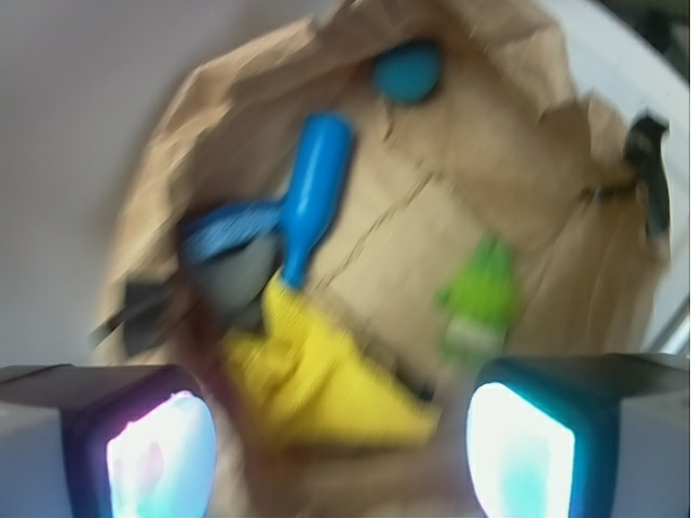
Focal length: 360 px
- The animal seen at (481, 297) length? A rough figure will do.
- ~75 millimetres
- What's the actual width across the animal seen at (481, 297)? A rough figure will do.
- ~41 millimetres
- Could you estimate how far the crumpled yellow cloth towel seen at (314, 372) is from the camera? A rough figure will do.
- ~220 millimetres
